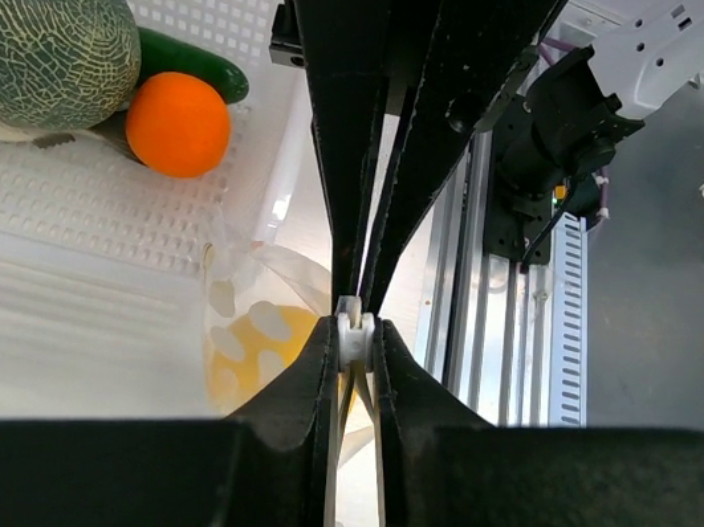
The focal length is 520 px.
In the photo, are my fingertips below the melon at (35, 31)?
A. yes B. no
A
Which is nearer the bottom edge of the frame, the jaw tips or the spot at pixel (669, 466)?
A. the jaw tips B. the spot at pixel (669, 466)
B
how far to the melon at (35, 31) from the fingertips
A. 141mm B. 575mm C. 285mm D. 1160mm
C
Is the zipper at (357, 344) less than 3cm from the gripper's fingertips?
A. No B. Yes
B
